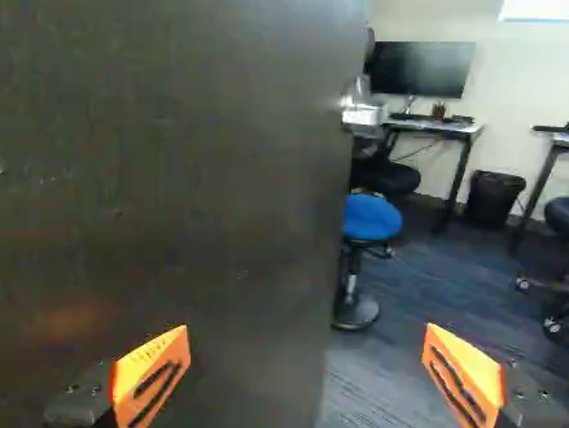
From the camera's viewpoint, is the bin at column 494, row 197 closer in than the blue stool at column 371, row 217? nope
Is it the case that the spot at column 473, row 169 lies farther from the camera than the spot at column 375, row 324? yep
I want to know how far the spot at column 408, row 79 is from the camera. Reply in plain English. Looking through the camera, the spot at column 408, row 79 is about 2.56 metres away.
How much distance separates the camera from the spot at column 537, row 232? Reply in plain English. The camera sees the spot at column 537, row 232 at a depth of 2.35 metres.
